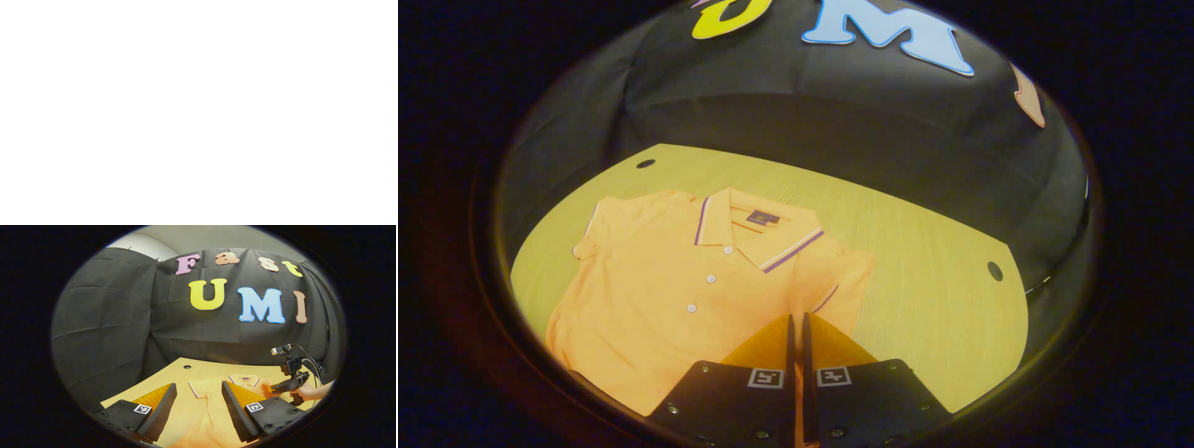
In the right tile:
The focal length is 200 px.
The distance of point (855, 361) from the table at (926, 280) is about 20.3cm.
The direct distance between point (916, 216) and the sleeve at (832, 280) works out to 25.1cm.
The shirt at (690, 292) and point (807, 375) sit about 15.3cm from each other.
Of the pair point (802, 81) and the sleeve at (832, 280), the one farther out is point (802, 81).
